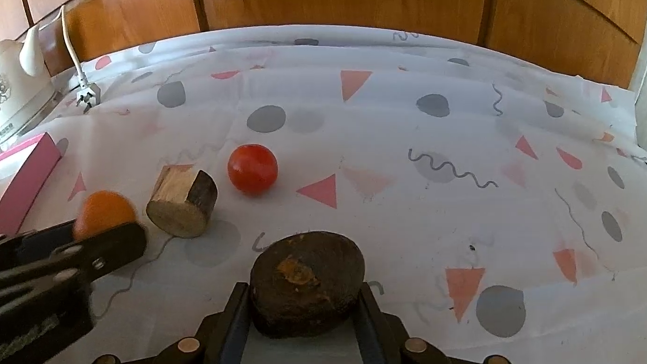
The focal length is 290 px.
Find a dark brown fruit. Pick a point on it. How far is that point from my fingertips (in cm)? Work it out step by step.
Where the fingertips would meet: at (302, 292), depth: about 12.9 cm
Dark brown fruit: at (305, 282), depth: about 10.3 cm
Forward = object depth - fingertip depth = 10.3 - 12.9 = -2.6 cm
Right of the fingertips: about 0.1 cm
Down from the fingertips: about -1.1 cm
Distance = sqrt(forward^2 + right^2 + down^2) = sqrt((-2.6)^2 + 0.1^2 + (-1.1)^2) = 2.8 cm
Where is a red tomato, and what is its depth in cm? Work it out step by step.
Location: (253, 168)
Edge pixels: (252, 144), (252, 195)
Size in the image = 195 - 144 = 51 px
Physical size: about 2.9 cm
Distance from the camera = focal length * physical size / size in the image = 290 * 2.9 / 51 = 16.5 cm
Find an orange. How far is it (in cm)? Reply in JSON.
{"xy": [105, 210], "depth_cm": 12.5}
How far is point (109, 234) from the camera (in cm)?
10.8
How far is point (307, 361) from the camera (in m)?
0.107
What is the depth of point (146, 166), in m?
0.191
